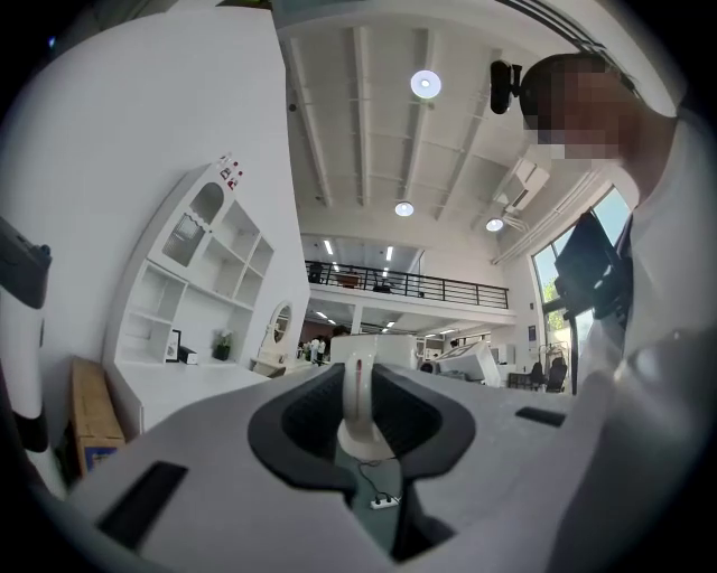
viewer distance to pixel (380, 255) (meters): 6.62
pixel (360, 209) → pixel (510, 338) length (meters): 7.69
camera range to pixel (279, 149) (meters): 1.60
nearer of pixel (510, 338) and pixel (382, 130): pixel (382, 130)
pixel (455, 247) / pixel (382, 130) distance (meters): 4.77
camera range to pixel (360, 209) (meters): 6.54
